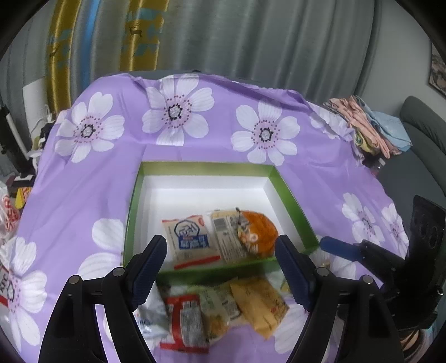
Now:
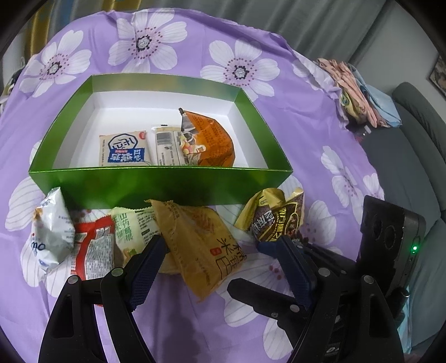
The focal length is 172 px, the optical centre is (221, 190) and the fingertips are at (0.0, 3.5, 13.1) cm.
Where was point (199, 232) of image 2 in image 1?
[262, 300]
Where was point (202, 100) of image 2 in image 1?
[241, 179]
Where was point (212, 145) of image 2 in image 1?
[263, 234]
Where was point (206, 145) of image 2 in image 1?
[258, 234]
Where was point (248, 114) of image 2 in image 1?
[281, 189]
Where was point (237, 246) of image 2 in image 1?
[283, 302]
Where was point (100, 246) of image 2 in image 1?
[190, 315]
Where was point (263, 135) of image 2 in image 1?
[295, 212]
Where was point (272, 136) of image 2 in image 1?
[303, 214]
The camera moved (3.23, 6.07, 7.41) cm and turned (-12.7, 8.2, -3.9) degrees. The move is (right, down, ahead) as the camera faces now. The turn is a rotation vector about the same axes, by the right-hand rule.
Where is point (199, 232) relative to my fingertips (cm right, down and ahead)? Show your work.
Same point in image 1: (262, 300)
Lens distortion: too large to triangulate
Estimated depth ~ 12.8 cm
Right of the camera = (x - centre x) * depth / focal length = (199 - 221) * 12.8 / 172 = -1.6 cm
Down from the camera = (y - centre y) * depth / focal length = (232 - 190) * 12.8 / 172 = 3.1 cm
From the fingertips = (right, down, depth) - fingertips = (-1.6, 3.1, 12.8) - (0.0, 3.5, 13.1) = (-1.6, -0.4, -0.3) cm
Between the fingers? yes
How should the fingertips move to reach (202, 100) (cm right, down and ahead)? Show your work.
Same point in image 1: (241, 179)
Lens distortion: too large to triangulate
Estimated depth ~ 27.9 cm
Right of the camera ~ -3.3 cm
Down from the camera ~ -16.4 cm
From the fingertips = (right, down, depth) - fingertips = (-3.3, -16.4, 27.9) - (0.0, 3.5, 13.1) = (-3.3, -19.9, 14.8) cm
Between the fingers? no
